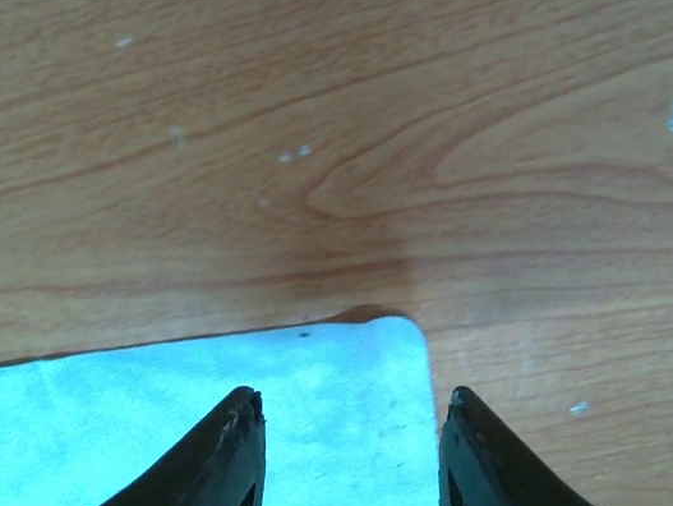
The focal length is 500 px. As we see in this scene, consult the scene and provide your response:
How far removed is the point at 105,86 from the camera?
9.5 cm

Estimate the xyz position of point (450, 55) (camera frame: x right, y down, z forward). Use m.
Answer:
(0.022, -0.038, 0.094)

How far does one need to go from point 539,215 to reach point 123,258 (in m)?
0.089

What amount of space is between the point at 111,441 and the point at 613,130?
13.2 cm

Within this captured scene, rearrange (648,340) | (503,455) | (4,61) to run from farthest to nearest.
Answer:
1. (648,340)
2. (4,61)
3. (503,455)

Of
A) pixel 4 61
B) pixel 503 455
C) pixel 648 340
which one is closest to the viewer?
pixel 503 455

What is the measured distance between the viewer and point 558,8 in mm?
92

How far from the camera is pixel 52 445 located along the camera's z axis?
12.0 centimetres

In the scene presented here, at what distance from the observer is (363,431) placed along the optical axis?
12.1 cm

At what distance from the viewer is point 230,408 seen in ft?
0.271

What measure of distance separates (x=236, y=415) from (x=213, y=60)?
0.211 feet

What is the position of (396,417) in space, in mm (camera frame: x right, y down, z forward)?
(14, 39, 120)

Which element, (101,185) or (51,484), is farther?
(51,484)

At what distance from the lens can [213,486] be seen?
0.067 meters

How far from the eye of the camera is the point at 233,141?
9.9 centimetres

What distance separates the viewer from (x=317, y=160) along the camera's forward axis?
10.0 cm

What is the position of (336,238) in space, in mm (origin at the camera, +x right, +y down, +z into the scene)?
(0, -3, 106)

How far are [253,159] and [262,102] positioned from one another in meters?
0.011

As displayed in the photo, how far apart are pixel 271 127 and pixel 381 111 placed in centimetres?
2.2

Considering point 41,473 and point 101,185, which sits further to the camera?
point 41,473

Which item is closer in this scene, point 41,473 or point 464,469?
point 464,469

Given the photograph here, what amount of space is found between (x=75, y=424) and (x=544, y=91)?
0.417 feet

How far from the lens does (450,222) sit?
4.13 inches
